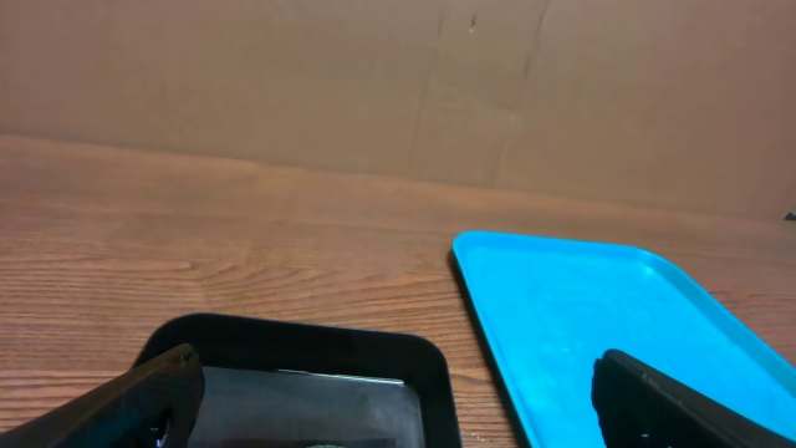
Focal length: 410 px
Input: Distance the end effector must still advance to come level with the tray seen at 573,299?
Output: Looks like 279 millimetres.
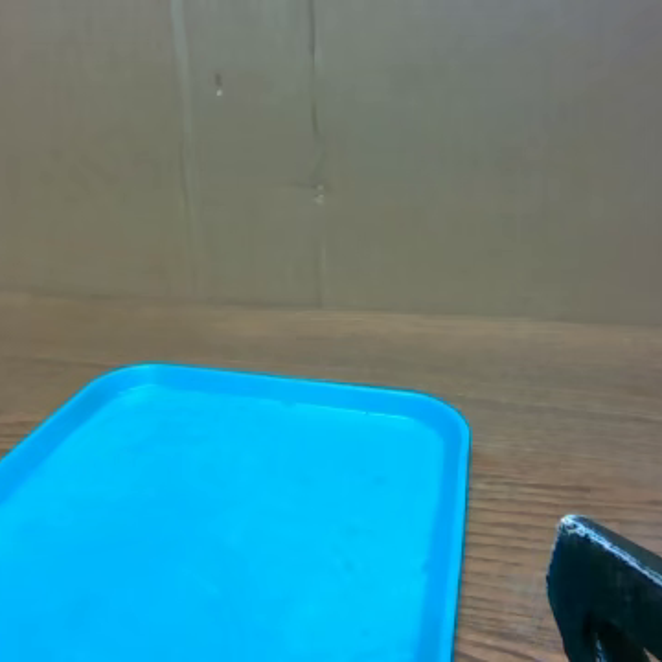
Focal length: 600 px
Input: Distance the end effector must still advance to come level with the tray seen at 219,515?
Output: Looks like 211 millimetres.
